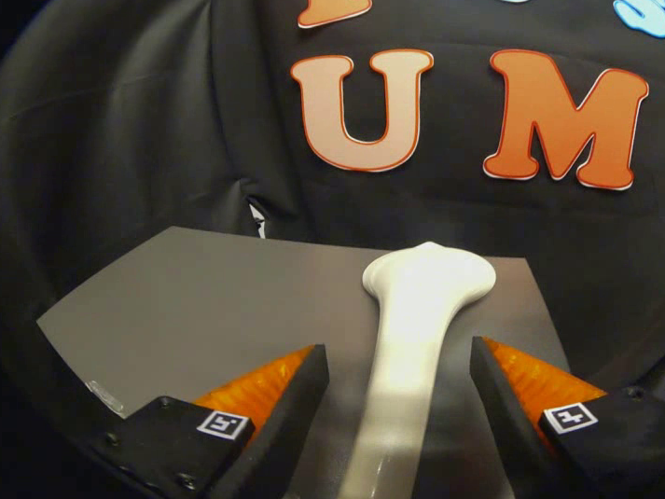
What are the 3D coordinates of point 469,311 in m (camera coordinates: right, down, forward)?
(0.113, 0.063, 0.234)

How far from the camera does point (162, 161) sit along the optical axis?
692 mm

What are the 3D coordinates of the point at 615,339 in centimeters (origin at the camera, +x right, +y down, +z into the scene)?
(71.7, 30.3, 51.1)

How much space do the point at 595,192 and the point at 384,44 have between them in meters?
0.589

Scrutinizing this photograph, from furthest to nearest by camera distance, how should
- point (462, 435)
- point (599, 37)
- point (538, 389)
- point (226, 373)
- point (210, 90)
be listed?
point (210, 90) > point (599, 37) > point (226, 373) > point (462, 435) > point (538, 389)

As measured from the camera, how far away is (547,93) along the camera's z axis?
0.389 meters

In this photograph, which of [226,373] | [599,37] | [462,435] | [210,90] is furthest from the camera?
[210,90]

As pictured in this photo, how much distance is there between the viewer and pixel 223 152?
847 millimetres

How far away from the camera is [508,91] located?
17.06 inches

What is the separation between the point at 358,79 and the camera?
606 mm

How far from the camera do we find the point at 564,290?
0.560 metres

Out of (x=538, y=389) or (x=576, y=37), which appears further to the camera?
(x=576, y=37)

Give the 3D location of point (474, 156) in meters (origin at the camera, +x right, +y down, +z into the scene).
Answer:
(0.286, -0.221, 0.552)

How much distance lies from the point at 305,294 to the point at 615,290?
69.7 cm

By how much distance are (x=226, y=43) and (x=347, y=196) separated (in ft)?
2.187

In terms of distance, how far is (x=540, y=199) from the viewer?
1.657 ft

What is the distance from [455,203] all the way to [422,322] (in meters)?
0.523

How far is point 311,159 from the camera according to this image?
801 mm

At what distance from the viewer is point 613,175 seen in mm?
385

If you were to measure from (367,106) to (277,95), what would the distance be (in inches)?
11.65

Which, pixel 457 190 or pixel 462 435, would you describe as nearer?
pixel 462 435

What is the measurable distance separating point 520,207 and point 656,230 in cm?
33.9

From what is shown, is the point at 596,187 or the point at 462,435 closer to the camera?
the point at 462,435
